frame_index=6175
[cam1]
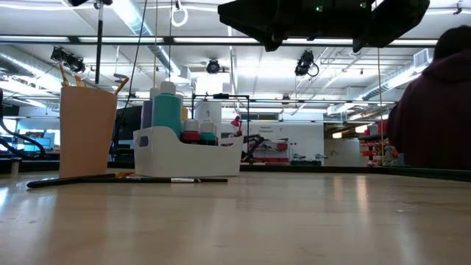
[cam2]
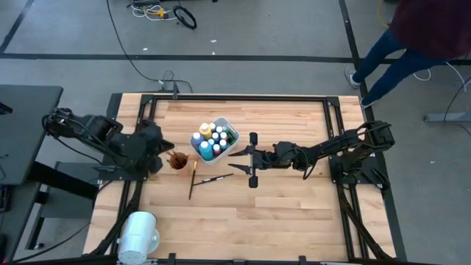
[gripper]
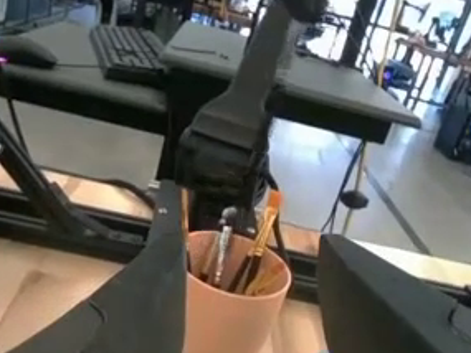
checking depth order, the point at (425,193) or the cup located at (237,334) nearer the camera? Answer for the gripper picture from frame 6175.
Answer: the cup located at (237,334)
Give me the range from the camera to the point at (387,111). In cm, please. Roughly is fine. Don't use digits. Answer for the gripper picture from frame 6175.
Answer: ninety-three centimetres
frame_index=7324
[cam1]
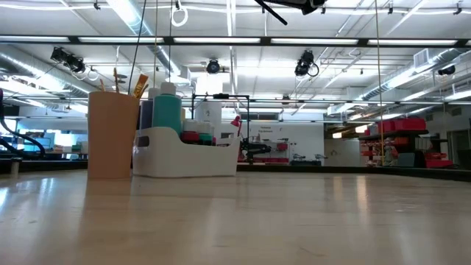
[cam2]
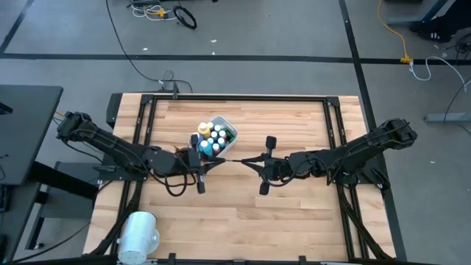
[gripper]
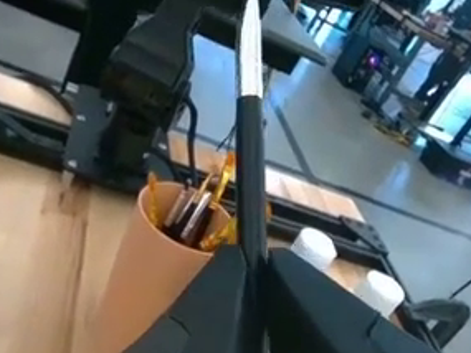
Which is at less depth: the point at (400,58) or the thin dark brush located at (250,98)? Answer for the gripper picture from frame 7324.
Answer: the thin dark brush located at (250,98)
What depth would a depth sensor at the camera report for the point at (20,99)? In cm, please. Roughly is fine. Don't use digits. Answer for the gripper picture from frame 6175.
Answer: eighty-nine centimetres
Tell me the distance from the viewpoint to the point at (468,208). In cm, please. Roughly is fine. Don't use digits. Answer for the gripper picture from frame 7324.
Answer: four hundred eight centimetres
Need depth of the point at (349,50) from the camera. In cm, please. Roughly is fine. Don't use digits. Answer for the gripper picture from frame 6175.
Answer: one hundred twenty-six centimetres
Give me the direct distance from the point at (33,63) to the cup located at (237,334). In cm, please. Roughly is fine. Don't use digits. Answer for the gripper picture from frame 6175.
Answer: seventy-six centimetres
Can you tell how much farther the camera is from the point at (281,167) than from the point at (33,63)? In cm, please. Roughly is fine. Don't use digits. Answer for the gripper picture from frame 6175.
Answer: two hundred eighty-one centimetres
